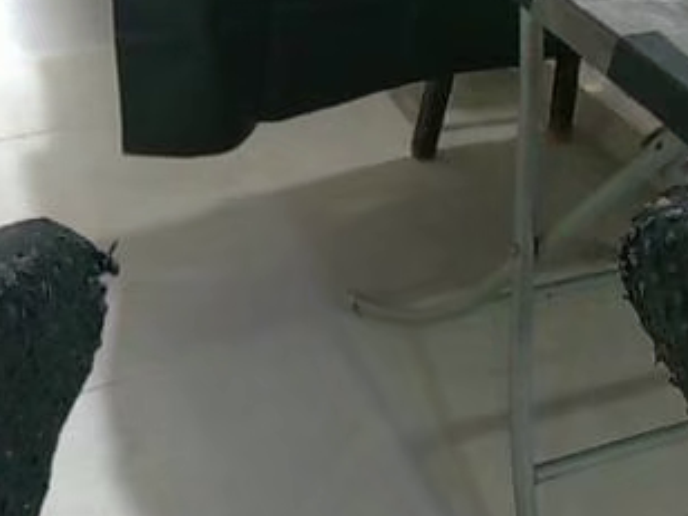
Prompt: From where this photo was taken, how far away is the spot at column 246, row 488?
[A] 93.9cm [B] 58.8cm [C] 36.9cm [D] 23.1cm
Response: [A]

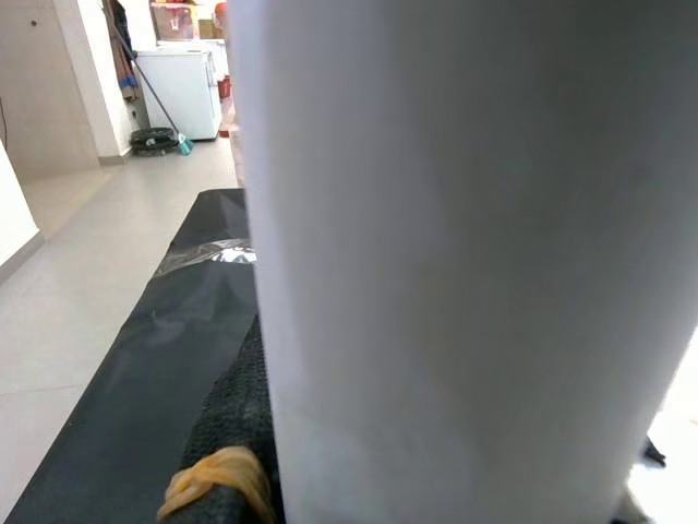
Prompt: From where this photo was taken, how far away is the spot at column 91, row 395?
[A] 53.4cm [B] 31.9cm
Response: [B]

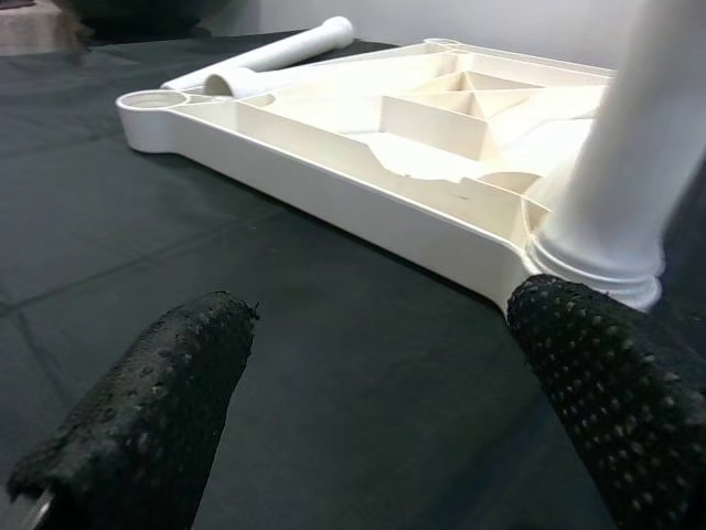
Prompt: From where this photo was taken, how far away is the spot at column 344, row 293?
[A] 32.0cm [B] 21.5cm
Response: [B]

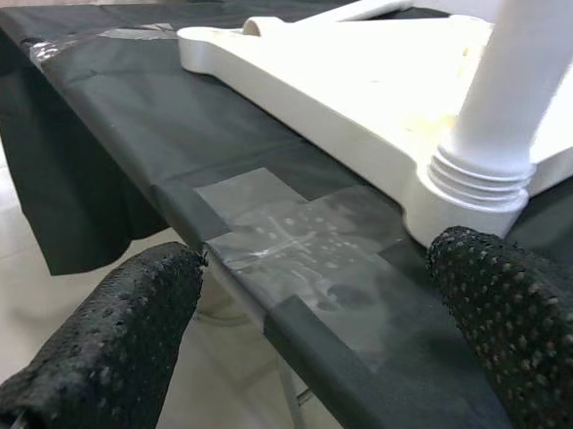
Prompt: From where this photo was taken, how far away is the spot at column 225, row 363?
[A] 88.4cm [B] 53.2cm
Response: [A]

